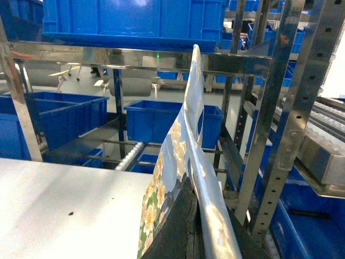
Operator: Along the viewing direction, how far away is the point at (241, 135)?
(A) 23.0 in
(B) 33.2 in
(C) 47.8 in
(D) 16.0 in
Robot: C
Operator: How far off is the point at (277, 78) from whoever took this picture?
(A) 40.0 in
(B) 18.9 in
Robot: B
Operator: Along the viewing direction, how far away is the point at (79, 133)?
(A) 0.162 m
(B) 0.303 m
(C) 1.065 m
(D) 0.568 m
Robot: C
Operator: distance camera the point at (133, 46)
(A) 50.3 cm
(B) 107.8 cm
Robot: A
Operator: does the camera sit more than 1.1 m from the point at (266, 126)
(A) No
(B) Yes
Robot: A
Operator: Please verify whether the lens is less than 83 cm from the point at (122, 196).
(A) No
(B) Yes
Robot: B
